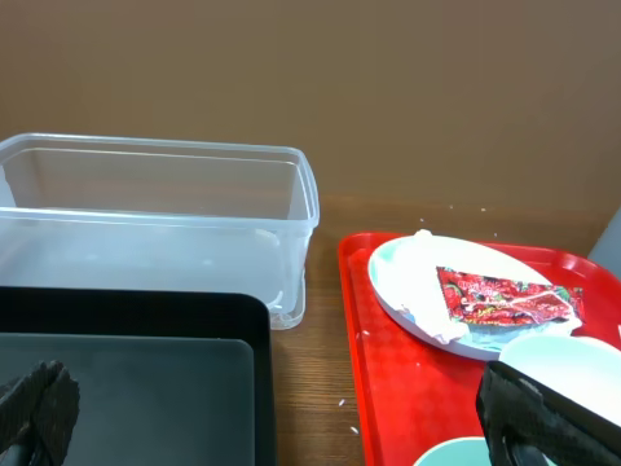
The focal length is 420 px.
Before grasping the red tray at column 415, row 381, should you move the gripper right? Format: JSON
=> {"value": true}
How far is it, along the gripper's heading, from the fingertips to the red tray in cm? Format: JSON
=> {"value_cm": 16.7}
